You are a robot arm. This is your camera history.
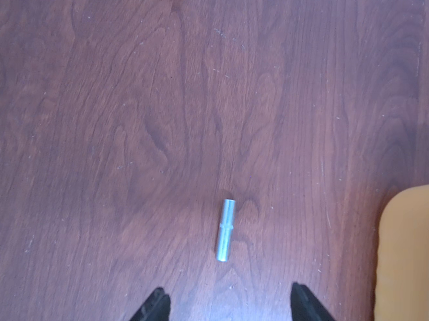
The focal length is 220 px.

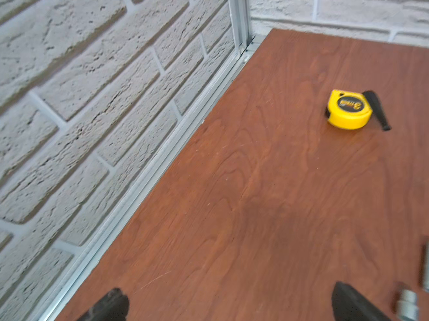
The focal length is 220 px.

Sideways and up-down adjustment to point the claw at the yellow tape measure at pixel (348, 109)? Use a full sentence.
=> For the TCP to aim directly at the yellow tape measure at pixel (348, 109), the required in-plane correction is 16 centimetres to the right and 2 centimetres up.
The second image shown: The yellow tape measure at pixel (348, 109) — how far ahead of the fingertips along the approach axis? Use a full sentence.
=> Along the tool axis, the yellow tape measure at pixel (348, 109) sits beyond the tool tip by 24 centimetres.
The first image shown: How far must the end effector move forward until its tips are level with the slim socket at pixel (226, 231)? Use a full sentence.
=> Along the tool axis, the slim socket at pixel (226, 231) sits beyond the tool tip by 7 centimetres.
